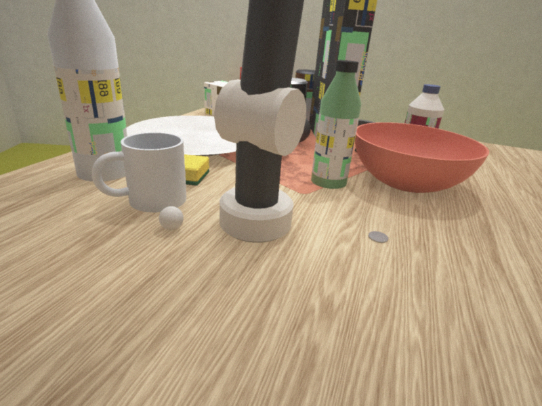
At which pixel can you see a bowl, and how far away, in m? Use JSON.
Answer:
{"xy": [417, 167], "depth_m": 0.455}

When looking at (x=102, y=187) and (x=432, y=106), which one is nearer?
(x=102, y=187)

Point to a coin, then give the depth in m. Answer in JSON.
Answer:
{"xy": [378, 237], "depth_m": 0.398}

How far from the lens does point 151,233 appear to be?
378 millimetres

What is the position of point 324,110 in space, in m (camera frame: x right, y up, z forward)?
(0.075, 0.129, 0.476)

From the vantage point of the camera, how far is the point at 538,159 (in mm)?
726

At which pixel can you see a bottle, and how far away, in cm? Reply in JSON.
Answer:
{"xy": [337, 128], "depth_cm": 47.4}

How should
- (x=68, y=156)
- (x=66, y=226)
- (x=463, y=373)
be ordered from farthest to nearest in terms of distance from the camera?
1. (x=68, y=156)
2. (x=66, y=226)
3. (x=463, y=373)

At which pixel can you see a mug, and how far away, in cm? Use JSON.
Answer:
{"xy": [148, 171], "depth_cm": 39.4}

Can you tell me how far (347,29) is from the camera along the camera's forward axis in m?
0.570

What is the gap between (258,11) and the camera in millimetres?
300

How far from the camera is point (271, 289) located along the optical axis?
0.309 meters

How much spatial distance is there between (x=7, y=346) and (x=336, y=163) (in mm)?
413

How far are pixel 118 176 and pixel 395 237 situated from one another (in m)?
0.390

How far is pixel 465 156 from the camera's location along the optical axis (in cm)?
55.0

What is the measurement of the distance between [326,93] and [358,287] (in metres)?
0.280

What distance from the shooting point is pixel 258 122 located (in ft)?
1.038

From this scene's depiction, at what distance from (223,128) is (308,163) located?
0.289 metres

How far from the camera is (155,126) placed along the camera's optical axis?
2.315ft

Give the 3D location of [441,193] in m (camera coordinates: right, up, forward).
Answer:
(0.264, 0.014, 0.528)

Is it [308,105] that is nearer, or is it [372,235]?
[372,235]
